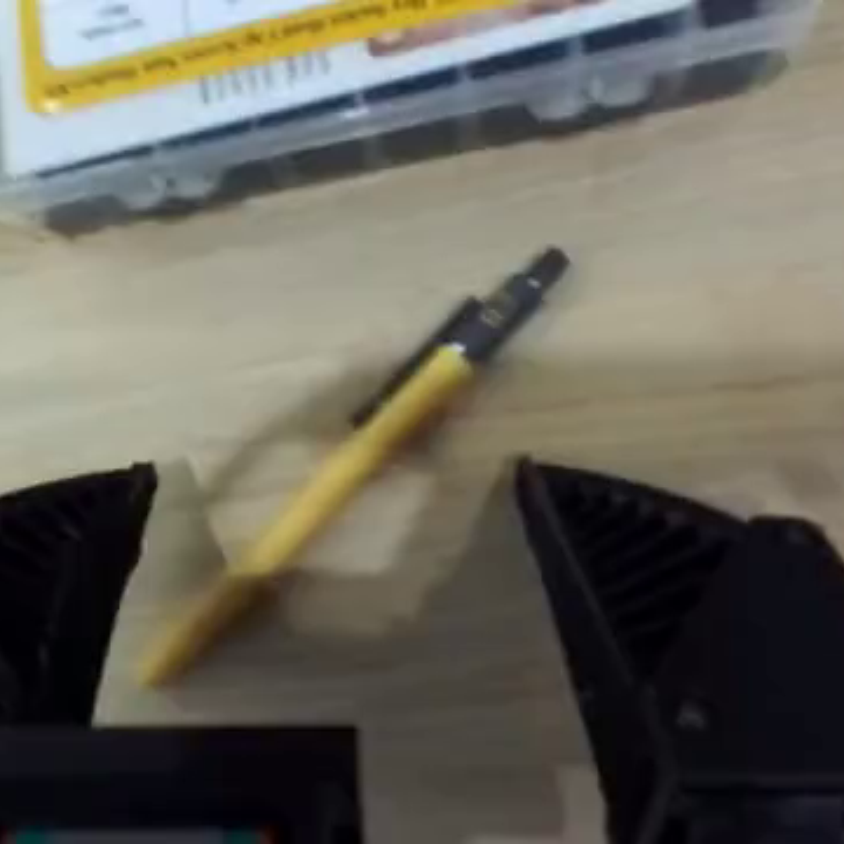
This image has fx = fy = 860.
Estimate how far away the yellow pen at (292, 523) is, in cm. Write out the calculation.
Physical size ≈ 15.0 cm
Edges: (142, 681), (555, 249)
Apparent size = √((555 − 142)² + (681 − 249)²) = 598 px
Depth = focal length × physical size ÷ apparent size = 860 × 15.0 ÷ 598 = 21.6 cm
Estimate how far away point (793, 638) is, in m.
0.119
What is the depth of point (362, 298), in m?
0.224
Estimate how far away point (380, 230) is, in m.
0.225
